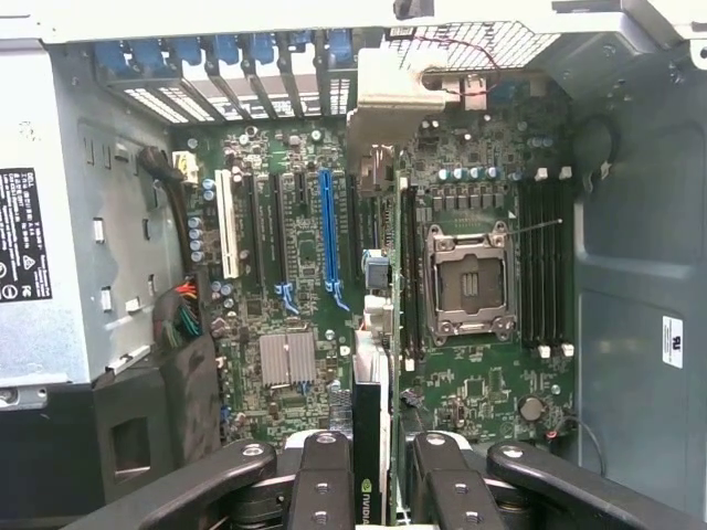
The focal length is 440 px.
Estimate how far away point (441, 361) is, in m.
0.37
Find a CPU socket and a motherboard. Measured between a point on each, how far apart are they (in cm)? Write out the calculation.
CPU socket: pixel (470, 275), depth: about 36.6 cm
Motherboard: pixel (303, 253), depth: about 36.0 cm
Difference across the image: about 14.1 cm
Depth difference = 36.6 - 36.0 = 0.6 cm
Straight-line distance = sqrt(difference across the image^2 + depth difference^2) = sqrt(14.1^2 + 0.6^2) = 14.1 cm
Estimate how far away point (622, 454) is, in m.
0.32
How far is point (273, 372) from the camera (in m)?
0.36
